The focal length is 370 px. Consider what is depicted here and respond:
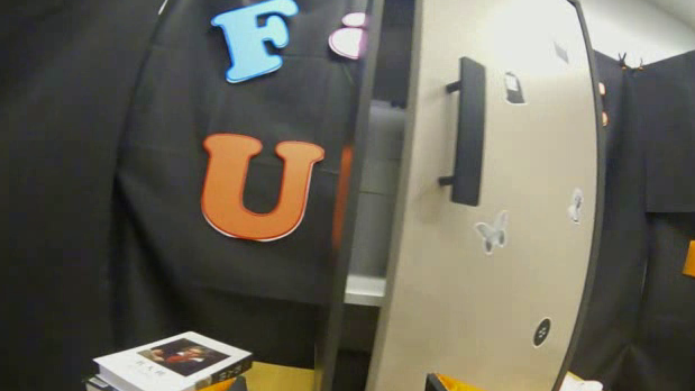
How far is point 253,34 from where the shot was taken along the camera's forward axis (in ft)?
3.211

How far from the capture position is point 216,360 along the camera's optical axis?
0.517m

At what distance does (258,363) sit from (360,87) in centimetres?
71.0

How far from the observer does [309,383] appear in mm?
675

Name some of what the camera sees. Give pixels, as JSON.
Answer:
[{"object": "cabinet", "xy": [362, 198]}, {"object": "dark bar handle", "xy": [467, 132]}]

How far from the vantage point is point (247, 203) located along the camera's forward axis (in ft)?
2.745

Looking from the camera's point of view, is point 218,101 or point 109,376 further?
point 218,101

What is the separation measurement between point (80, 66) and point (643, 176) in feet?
5.691

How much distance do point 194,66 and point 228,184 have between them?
1.415ft

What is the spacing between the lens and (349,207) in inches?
16.30

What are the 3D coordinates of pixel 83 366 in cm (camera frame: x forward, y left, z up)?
(59.5, 64.3, -45.0)

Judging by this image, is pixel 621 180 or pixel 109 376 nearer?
pixel 109 376

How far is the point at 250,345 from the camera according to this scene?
778 millimetres

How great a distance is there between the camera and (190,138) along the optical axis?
2.817 ft

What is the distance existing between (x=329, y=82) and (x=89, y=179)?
2.276 feet

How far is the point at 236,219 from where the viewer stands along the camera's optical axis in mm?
825

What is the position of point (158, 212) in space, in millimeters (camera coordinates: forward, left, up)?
(800, 466, -41)
